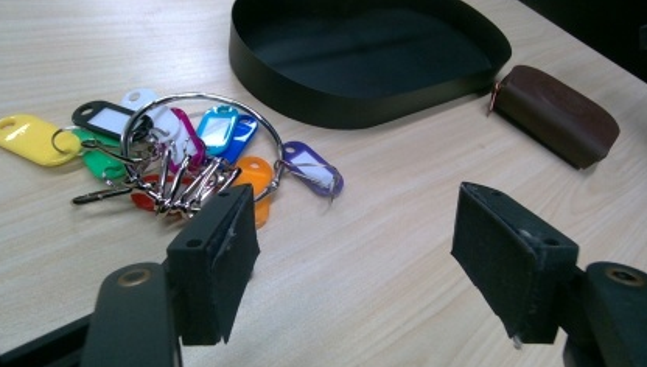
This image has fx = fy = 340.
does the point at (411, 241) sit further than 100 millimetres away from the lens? Yes
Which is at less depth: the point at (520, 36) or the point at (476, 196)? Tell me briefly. It looks like the point at (476, 196) is nearer.
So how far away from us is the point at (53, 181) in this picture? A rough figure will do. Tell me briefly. It's roughly 162 millimetres from the lens.
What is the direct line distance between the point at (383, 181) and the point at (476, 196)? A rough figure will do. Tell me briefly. I get 131 millimetres.
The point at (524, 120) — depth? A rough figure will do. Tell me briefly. It's about 293 millimetres away.
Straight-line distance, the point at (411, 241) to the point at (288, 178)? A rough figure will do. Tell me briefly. 82 millimetres
